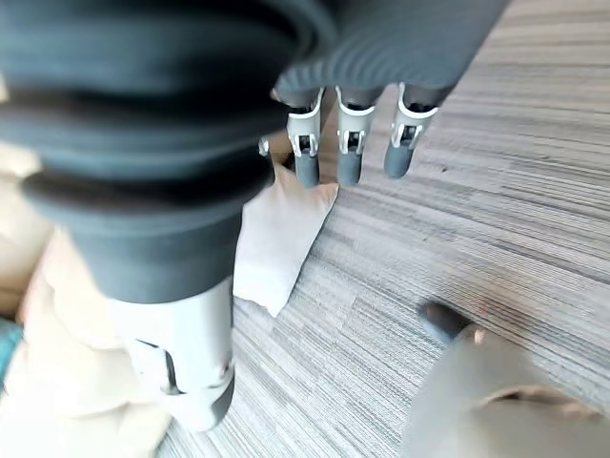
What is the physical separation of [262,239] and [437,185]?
0.387m

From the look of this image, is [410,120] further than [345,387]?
No

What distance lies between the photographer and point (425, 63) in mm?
65

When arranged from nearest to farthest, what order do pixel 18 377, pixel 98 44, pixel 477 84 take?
pixel 98 44, pixel 477 84, pixel 18 377

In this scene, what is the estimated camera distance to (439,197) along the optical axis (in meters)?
0.605

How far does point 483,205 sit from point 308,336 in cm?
47.9

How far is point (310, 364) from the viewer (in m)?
0.742

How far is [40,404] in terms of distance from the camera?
753 mm

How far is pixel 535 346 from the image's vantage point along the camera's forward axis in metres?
0.482

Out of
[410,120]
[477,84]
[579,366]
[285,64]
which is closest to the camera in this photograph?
[285,64]

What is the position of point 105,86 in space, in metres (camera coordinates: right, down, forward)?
(-0.025, -0.021, 0.040)

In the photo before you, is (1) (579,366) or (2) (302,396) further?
(2) (302,396)

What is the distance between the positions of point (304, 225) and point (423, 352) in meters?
0.379

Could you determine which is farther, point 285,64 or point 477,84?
point 477,84

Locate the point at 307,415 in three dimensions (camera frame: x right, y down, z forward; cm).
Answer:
(3.8, 41.6, 73.1)

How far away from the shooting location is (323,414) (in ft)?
2.302

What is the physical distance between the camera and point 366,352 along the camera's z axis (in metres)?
0.654

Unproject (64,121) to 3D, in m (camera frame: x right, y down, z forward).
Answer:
(-0.031, -0.017, 0.042)

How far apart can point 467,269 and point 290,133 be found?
538 millimetres

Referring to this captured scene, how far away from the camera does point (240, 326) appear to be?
0.935m

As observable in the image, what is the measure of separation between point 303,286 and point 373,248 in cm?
21.4

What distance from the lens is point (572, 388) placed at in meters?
0.445

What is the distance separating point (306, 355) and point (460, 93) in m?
0.674
